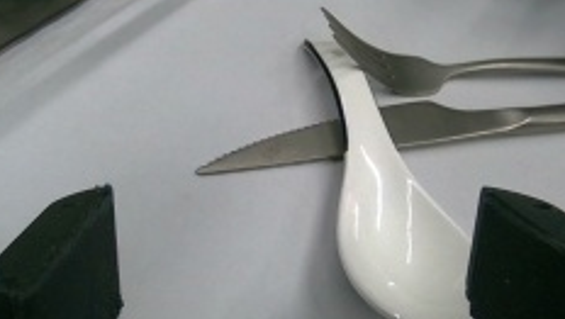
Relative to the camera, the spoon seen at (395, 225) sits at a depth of 16.1 centimetres.
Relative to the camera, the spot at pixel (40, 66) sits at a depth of 18.8 centimetres.
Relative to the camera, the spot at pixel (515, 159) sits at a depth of 20.5 centimetres.
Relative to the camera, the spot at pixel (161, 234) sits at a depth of 15.6 centimetres.
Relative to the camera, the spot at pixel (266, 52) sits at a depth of 21.7 centimetres.
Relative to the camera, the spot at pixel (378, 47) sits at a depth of 23.3 centimetres.
